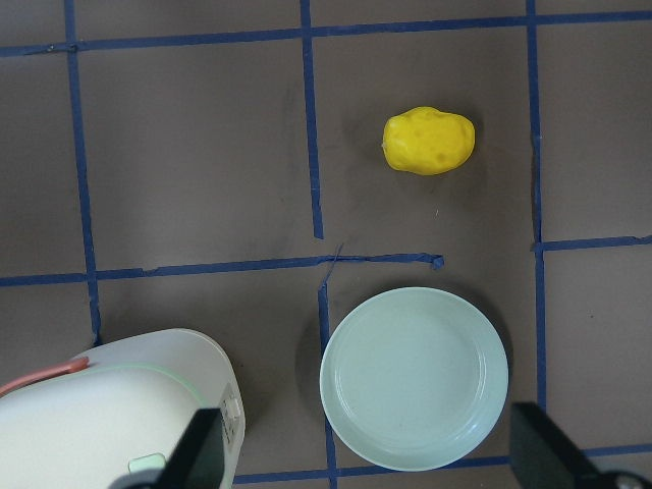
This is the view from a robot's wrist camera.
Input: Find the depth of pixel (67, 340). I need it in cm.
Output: It's about 51 cm away.
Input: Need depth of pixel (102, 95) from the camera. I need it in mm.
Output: About 493 mm from the camera.
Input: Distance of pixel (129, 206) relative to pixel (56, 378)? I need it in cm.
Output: Roughly 21 cm.
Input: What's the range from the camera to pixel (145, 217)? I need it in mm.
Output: 505 mm or so.
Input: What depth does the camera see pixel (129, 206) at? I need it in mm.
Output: 503 mm.
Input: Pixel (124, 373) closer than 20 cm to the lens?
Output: no
